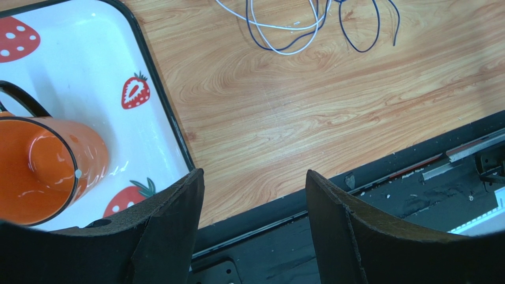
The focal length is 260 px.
Question: Numbering the items starting from the image's right edge, which gets number 1, the orange mug at 42,166 or the black base rail at 415,195?
Answer: The black base rail

Question: Which is horizontally closer to the left edge of the image, the black base rail at 415,195 or the orange mug at 42,166?
Answer: The orange mug

Question: To put the white strawberry-print tray at 88,65 dead centre, is aiming the camera a bit more to the right the correct fix?
Answer: No

